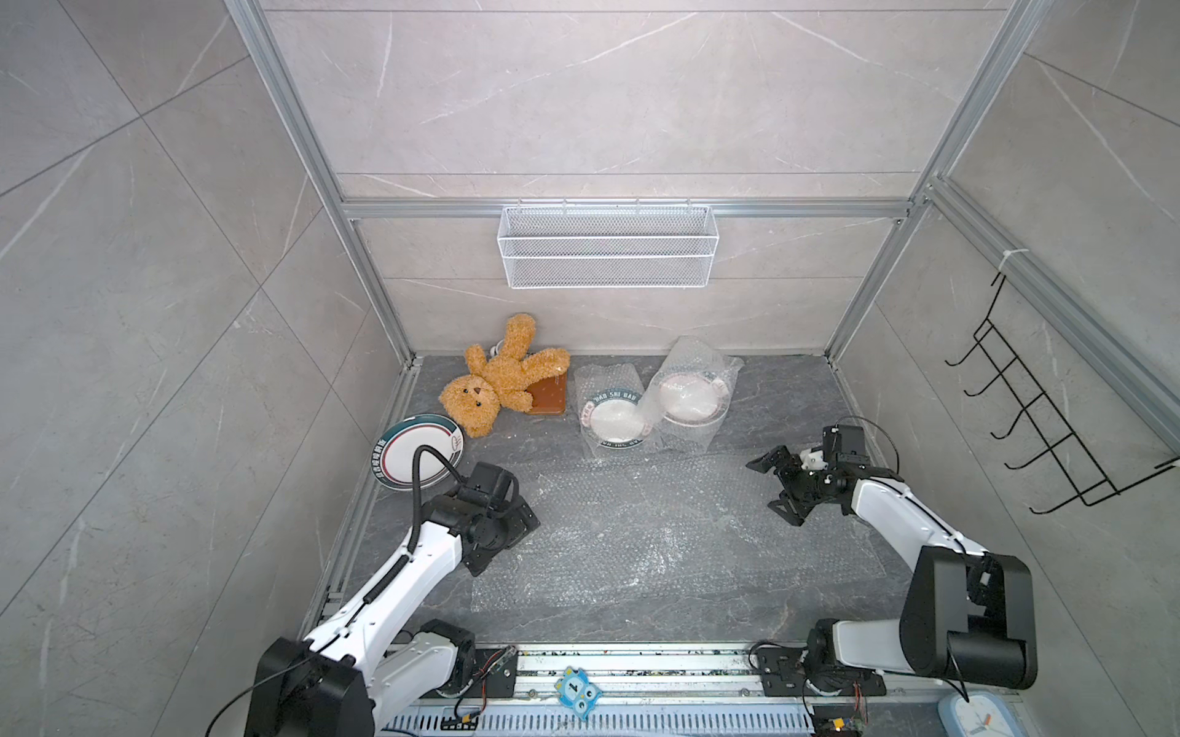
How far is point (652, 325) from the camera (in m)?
1.199
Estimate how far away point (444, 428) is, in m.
1.050
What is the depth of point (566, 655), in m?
0.782
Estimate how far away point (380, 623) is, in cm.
44.6
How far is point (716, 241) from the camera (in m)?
0.868
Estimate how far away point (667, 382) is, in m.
1.135
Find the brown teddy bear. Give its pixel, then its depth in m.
(472, 399), 1.019 m
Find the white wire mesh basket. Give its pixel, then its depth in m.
(637, 239), 0.873 m
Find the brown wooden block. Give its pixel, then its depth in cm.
(549, 393), 110.7 cm
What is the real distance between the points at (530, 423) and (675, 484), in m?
0.373
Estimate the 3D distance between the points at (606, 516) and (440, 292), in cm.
67.7
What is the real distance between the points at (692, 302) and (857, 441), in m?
0.548
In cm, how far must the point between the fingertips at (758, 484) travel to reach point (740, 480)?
7.7
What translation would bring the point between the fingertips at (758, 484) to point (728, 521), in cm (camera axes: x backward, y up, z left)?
-1.1, -7.9, 5.8
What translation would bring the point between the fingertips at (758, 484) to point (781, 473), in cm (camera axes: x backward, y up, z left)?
10.4, 4.1, -0.4
